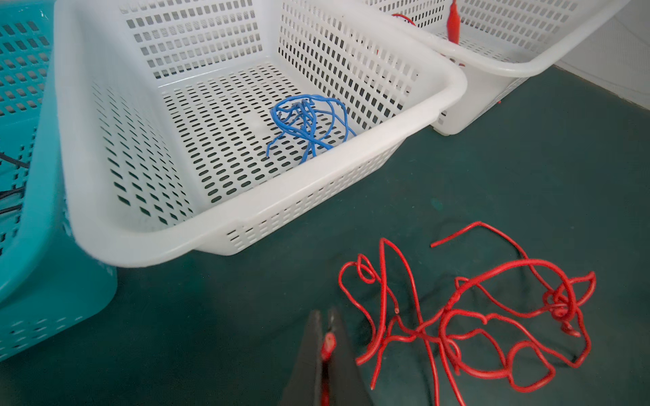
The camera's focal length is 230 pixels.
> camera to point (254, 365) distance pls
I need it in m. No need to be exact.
0.16 meters.
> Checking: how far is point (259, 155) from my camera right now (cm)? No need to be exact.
26 centimeters.
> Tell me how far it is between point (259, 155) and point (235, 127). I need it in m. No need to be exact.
0.05 meters.
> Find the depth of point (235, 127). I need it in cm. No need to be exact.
28 centimeters.
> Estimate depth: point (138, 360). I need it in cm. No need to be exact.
16 centimeters.
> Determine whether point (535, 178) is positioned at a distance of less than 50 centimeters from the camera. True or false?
True.
